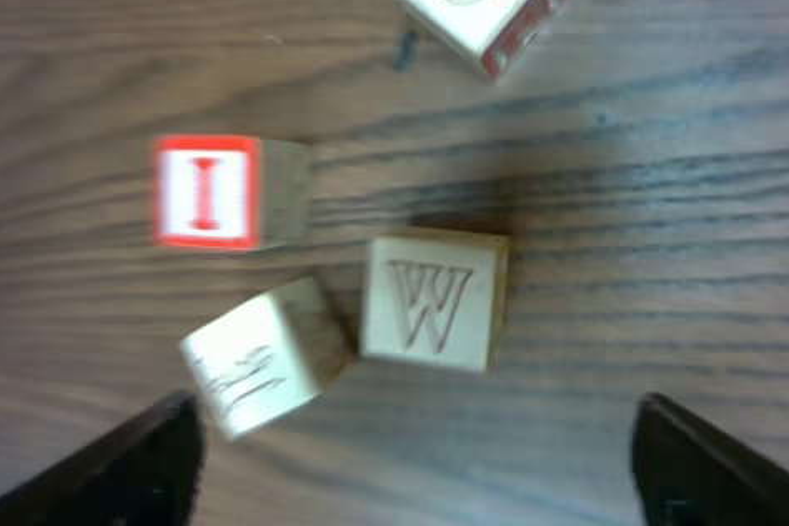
Measured from the red-and-white block at (x=232, y=177), is the small cube at (x=270, y=353) up or down in the camera frame?
=> down
Does the small cube at (x=270, y=353) exceed the width that fits between gripper fingers opened to 0.07 meters?
=> no
In the robot's view, is the red-and-white block at (x=232, y=177) narrower than 0.02 meters?
=> no
